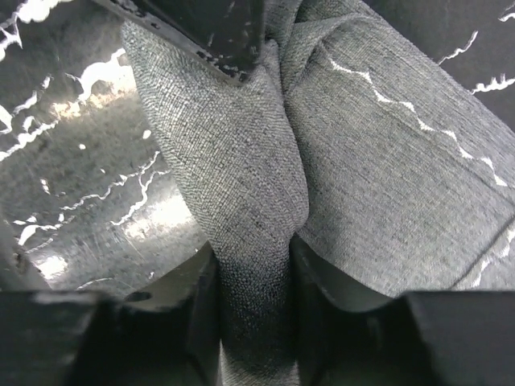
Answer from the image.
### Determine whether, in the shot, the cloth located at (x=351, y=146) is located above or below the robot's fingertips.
Above.

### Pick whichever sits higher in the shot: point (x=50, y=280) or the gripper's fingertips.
The gripper's fingertips.

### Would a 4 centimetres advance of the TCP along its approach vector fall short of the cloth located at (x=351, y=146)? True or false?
False.

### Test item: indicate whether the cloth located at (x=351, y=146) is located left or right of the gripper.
Right.

